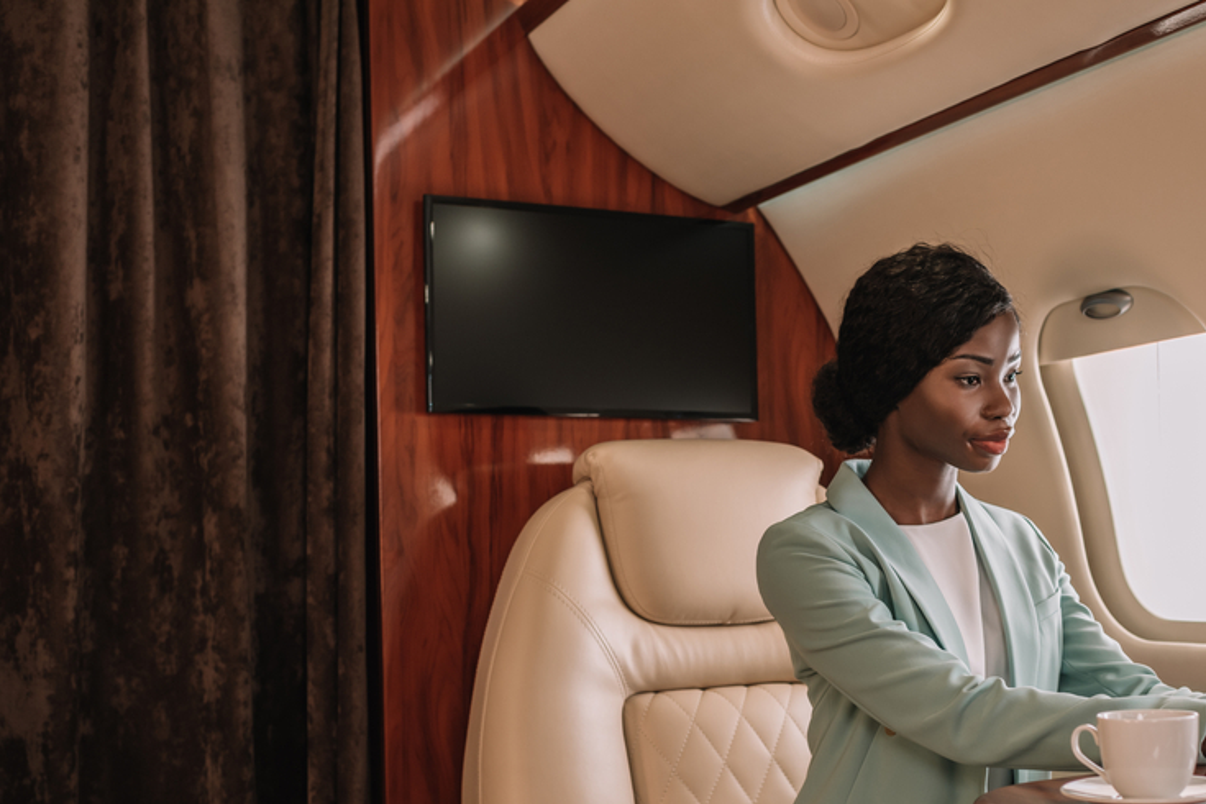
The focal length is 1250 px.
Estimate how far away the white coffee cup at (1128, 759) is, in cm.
99.3
